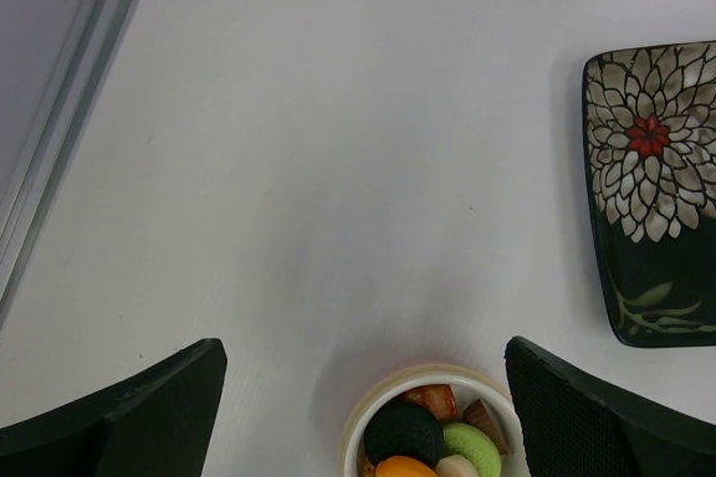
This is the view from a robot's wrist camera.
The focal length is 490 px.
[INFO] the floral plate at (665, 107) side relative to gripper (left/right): right
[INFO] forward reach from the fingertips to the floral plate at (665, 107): 22 centimeters
